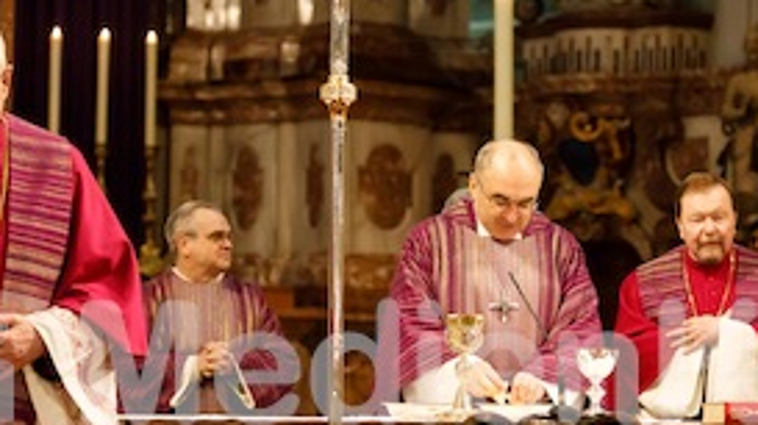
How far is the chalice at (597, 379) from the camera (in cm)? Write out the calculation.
Opposite edges: (597, 348), (597, 411)
Real span ~ 16.5 cm
Apparent span = 411 - 348 = 63 px
Focal length ~ 4960 px
Distance = focal length * real span / apparent span = 4960 * 16.5 / 63 = 1299.0 cm
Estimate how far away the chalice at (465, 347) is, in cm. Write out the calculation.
Opposite edges: (465, 312), (465, 411)
Real span ~ 25.0 cm
Apparent span = 411 - 312 = 99 px
Distance = focal length * real span / apparent span = 4960 * 25.0 / 99 = 1252.5 cm
